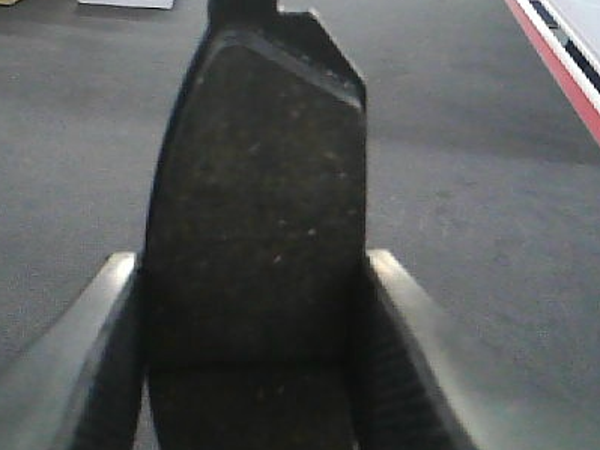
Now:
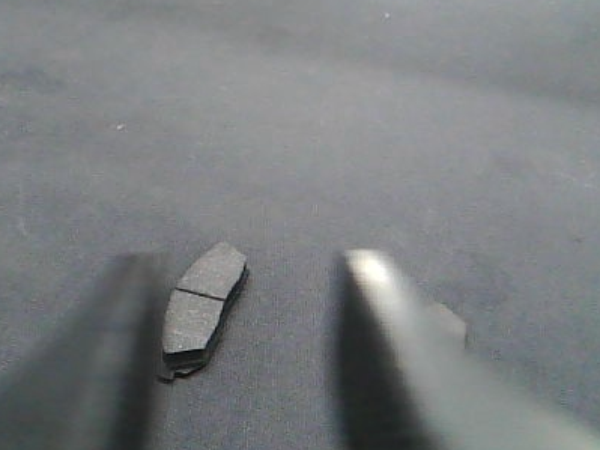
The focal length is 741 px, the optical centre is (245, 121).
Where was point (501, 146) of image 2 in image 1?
hidden
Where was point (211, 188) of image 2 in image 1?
[17, 280]
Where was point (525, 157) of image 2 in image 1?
hidden
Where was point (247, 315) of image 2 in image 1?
hidden
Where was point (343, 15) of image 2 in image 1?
[153, 69]
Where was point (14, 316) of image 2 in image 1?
out of view
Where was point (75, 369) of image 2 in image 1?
on the gripper
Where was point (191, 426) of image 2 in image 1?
out of view
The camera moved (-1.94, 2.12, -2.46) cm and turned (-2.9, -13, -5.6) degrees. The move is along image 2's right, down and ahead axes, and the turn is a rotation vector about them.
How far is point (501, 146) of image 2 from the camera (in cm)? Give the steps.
Same point in image 1: hidden, so can't triangulate
Estimated depth ~ 65.3 cm
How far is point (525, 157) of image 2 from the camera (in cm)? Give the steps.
Same point in image 1: hidden, so can't triangulate
Estimated depth ~ 64.0 cm
